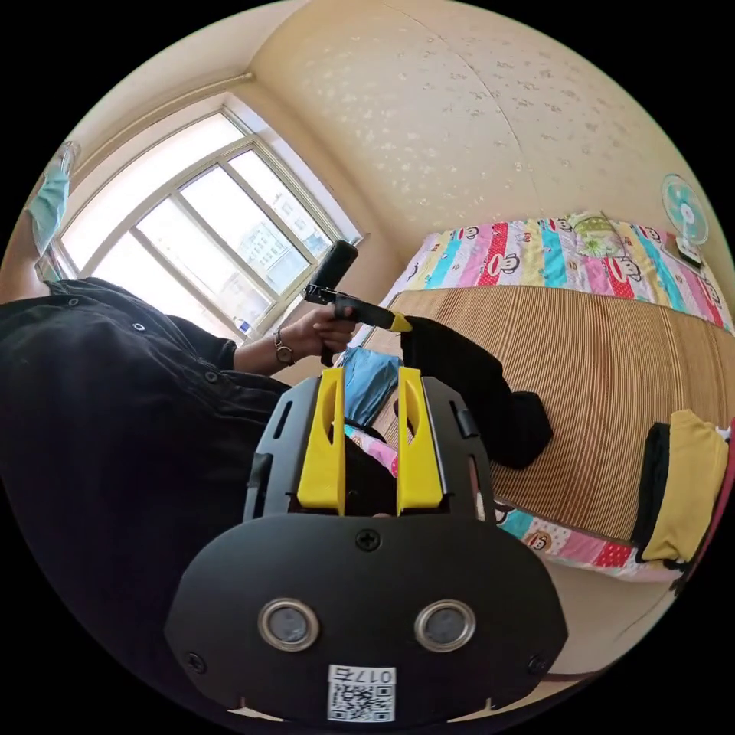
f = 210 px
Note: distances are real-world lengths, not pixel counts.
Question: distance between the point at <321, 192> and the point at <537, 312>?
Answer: 2.123 m

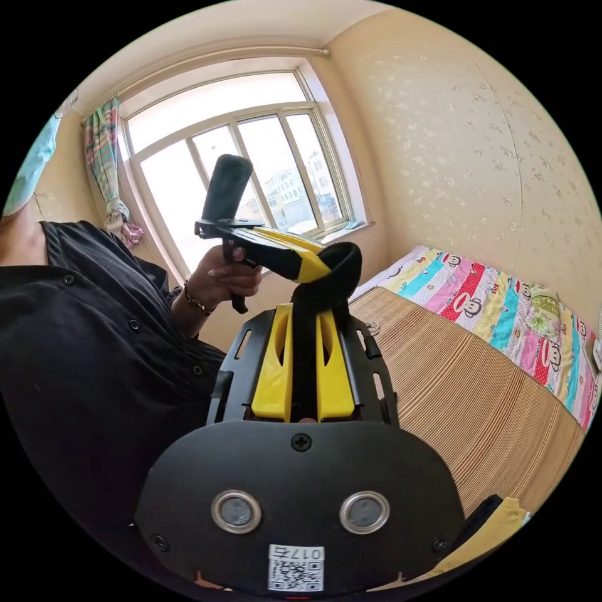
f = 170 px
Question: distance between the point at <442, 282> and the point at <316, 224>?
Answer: 1.472 m

